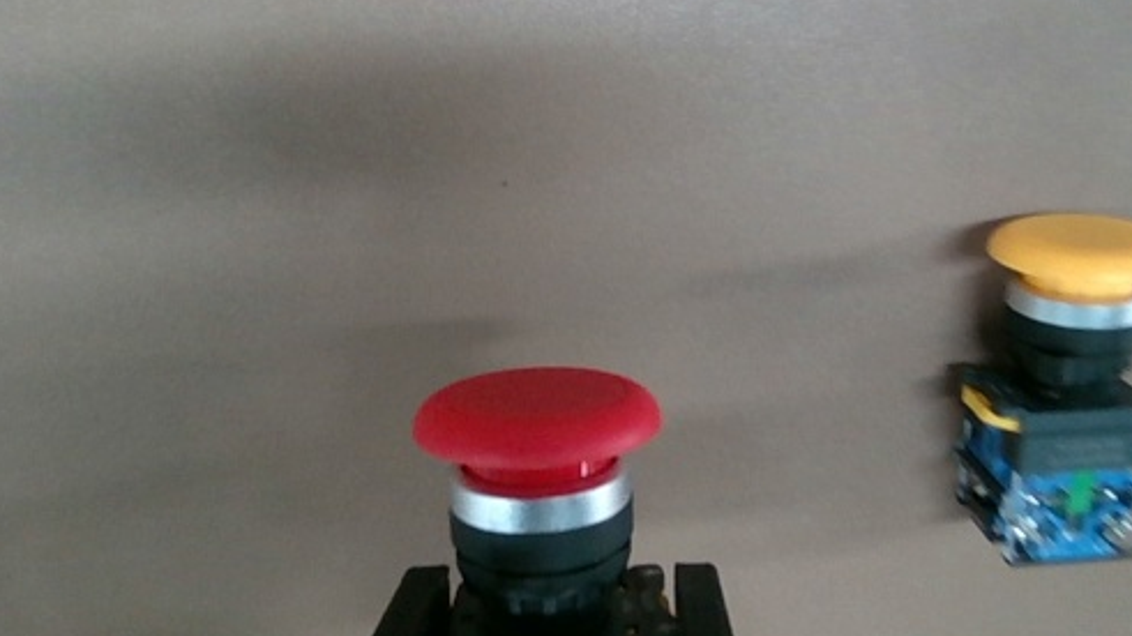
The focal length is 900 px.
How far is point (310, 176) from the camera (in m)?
0.192
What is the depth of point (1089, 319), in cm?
18.5
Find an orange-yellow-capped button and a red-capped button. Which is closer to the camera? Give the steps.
Orange-yellow-capped button: pixel (1077, 259), depth ≈ 18.3 cm
Red-capped button: pixel (529, 432), depth ≈ 13.1 cm
Comparison: 13.1 < 18.3
Answer: red-capped button
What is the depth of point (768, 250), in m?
0.204
